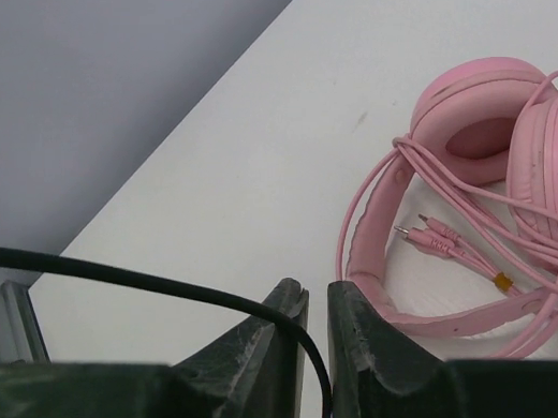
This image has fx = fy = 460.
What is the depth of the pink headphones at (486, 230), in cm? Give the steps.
True size ≈ 17.8 cm
Edge pixels: (458, 335), (531, 65)
Size in the image = sqrt((531 - 458)^2 + (335 - 65)^2) = 280 px
Distance = focal length * true size / size in the image = 460 * 17.8 / 280 = 29.2 cm
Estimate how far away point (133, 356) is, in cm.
46.8
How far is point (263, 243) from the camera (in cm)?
45.5
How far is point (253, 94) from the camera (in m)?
0.583
